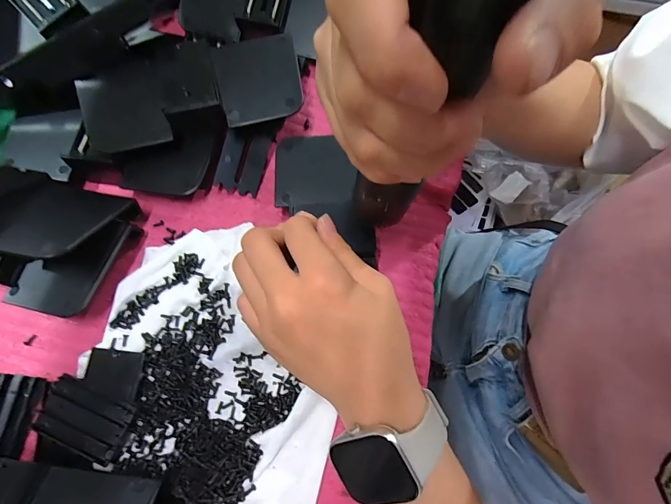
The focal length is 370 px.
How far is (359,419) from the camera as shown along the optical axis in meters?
0.200

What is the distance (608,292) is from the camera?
0.766 ft

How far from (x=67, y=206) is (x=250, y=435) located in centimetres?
19.6

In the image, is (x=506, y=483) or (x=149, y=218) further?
(x=506, y=483)

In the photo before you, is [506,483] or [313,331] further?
[506,483]

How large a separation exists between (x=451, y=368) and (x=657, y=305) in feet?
0.846

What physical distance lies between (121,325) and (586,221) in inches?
13.53

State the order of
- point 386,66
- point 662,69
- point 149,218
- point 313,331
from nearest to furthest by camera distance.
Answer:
point 386,66
point 313,331
point 662,69
point 149,218

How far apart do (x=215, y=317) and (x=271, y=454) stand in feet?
0.313

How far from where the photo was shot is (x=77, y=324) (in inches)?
10.16

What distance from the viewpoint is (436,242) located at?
27.7 cm

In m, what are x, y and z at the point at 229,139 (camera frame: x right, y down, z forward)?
(-0.083, -0.087, 0.286)

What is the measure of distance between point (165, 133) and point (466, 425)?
0.428 m

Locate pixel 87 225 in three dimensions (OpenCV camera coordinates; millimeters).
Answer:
(-164, -18, 242)

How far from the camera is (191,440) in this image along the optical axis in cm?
23.0

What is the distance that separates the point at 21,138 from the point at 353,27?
0.329 m

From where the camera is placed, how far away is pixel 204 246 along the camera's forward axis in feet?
0.894

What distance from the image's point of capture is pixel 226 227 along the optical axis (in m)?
0.280

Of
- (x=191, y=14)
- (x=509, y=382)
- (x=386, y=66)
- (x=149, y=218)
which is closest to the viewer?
(x=386, y=66)

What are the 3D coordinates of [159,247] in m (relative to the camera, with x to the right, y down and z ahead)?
(-0.131, -0.004, 0.273)

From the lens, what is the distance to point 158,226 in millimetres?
281

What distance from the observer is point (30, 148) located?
0.975 feet

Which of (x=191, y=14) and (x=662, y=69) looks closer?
(x=662, y=69)
